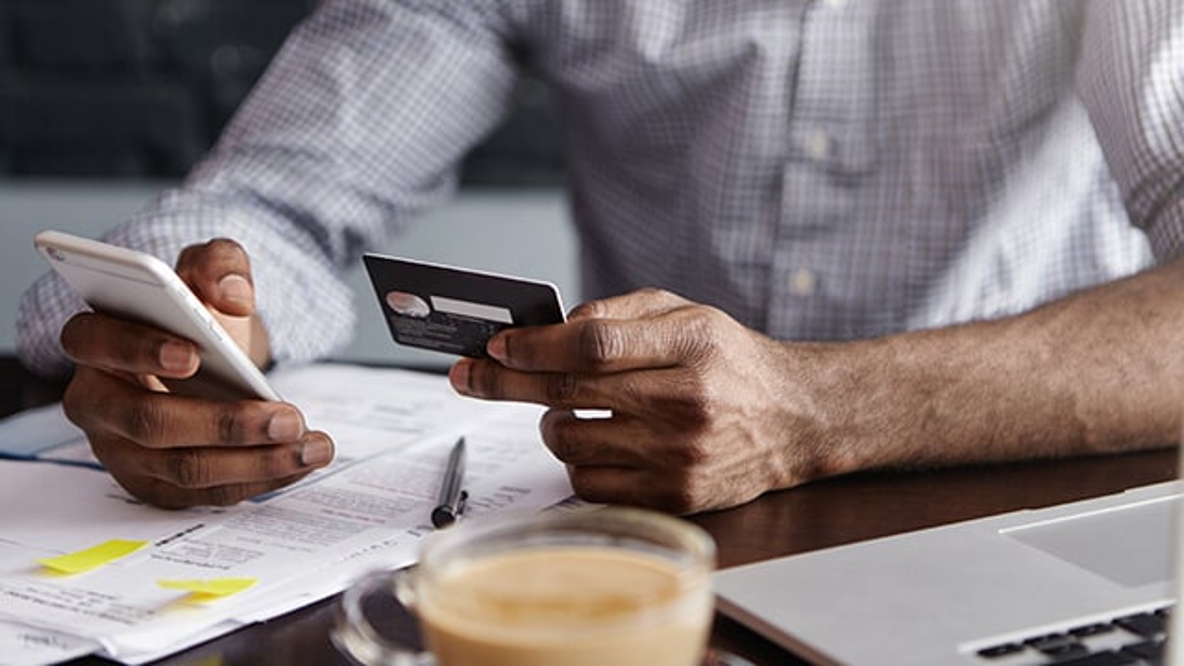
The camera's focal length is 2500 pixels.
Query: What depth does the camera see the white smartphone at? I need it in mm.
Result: 1060 mm
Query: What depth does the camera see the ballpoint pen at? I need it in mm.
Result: 1080 mm
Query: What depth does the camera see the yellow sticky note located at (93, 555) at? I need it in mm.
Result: 1021 mm
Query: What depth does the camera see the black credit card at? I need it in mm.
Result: 1032 mm
